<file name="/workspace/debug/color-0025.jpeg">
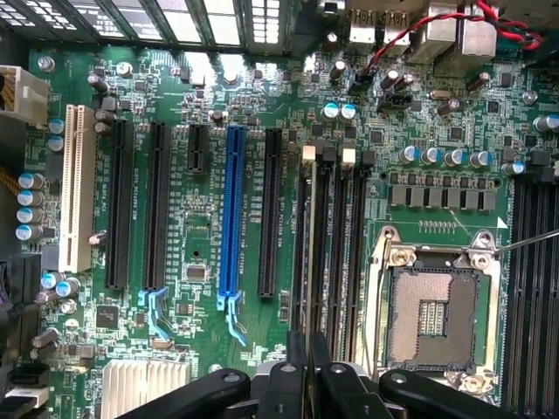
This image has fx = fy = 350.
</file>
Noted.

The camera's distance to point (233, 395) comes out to 8.8 centimeters.
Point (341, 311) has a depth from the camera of 19.4 centimeters.
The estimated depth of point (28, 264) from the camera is 17.7 centimeters.
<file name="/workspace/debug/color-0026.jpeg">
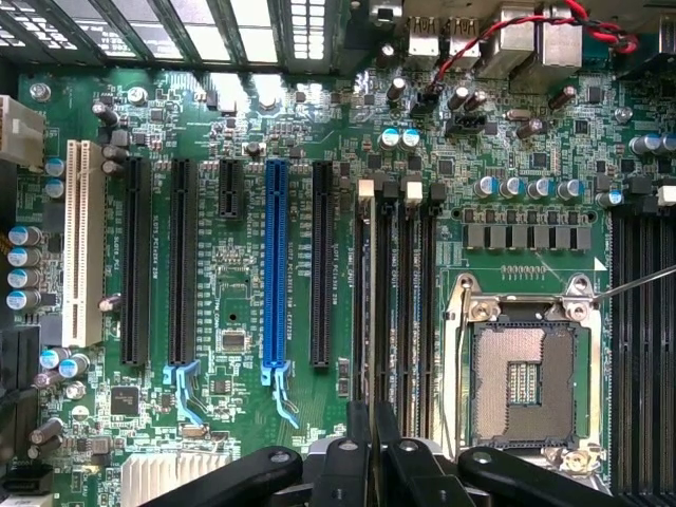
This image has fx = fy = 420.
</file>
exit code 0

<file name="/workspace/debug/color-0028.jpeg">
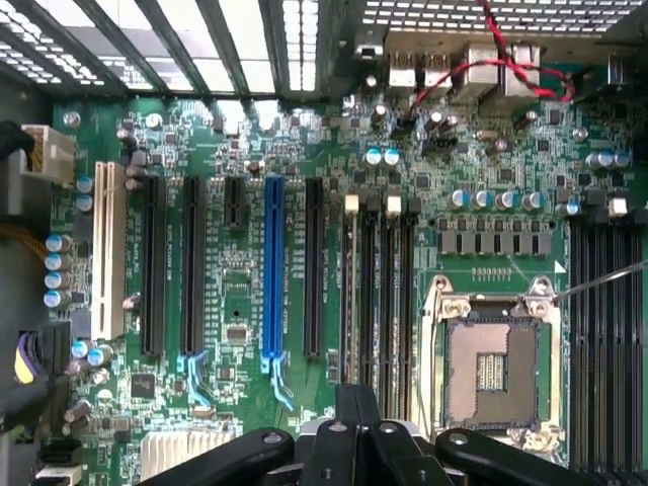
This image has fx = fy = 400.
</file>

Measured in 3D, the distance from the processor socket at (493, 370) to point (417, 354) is 4.2 centimeters.
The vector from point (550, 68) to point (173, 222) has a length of 21.3 centimeters.
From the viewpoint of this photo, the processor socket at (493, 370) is 21.3 centimeters away.
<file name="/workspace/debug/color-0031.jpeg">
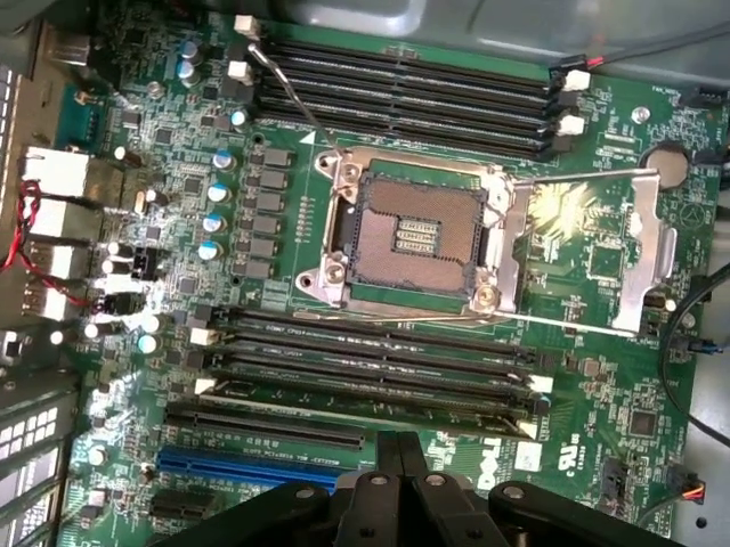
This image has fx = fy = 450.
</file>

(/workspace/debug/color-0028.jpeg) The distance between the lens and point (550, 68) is 20.6 centimeters.
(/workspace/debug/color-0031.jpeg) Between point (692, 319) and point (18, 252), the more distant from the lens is point (692, 319).
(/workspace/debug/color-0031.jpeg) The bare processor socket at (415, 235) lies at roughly 21.1 centimeters from the camera.
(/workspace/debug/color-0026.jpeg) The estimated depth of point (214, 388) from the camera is 18.8 centimeters.
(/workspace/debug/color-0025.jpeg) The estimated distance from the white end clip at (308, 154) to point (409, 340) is 12.0 centimeters.
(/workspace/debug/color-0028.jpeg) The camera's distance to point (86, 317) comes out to 20.1 centimeters.
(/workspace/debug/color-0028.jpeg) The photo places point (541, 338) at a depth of 21.5 centimeters.
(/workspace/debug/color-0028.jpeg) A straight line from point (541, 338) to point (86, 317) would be 24.0 centimeters long.
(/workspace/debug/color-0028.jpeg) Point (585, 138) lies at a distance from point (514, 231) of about 6.5 centimeters.
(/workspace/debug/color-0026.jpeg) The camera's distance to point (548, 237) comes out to 19.5 centimeters.
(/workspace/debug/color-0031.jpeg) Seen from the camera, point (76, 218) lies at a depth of 18.6 centimeters.
